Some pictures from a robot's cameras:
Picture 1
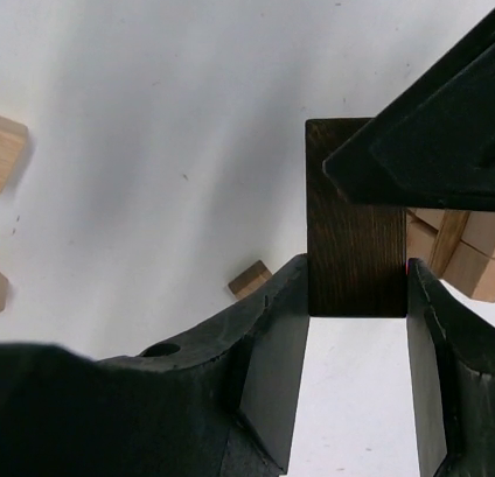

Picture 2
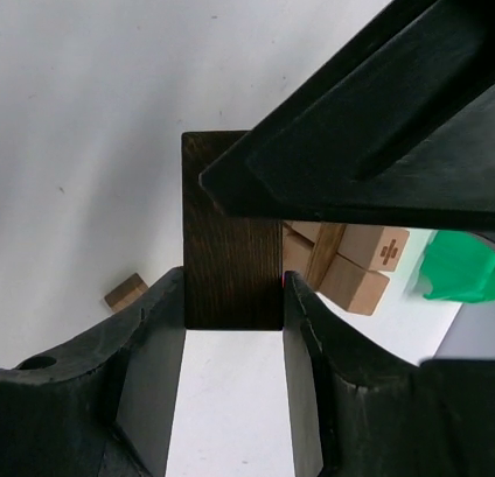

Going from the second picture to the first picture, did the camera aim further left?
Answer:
yes
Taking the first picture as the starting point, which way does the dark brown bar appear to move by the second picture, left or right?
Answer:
left
